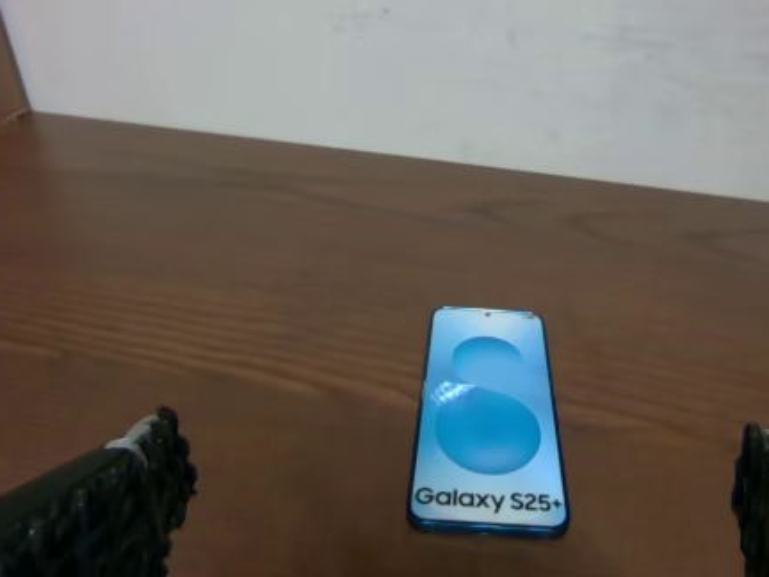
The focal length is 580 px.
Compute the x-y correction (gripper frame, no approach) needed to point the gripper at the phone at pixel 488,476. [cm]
Move the gripper 1.1 centimeters right and 14.6 centimeters down.
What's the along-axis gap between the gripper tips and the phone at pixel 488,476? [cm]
Looks like 13.4 centimeters.
